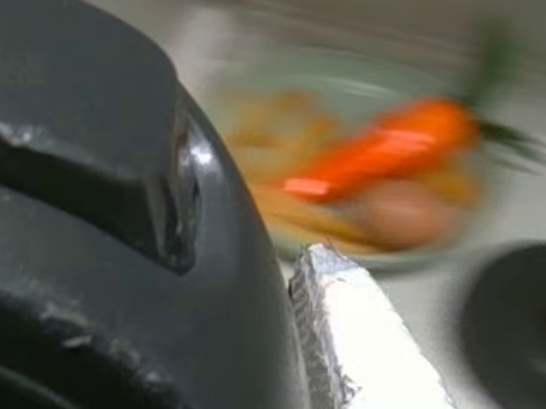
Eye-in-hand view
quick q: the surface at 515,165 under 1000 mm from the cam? Yes
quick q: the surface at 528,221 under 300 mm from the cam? No
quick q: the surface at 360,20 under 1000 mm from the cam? Yes
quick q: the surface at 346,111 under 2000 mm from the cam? Yes
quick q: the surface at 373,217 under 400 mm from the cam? No
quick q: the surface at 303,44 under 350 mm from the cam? No
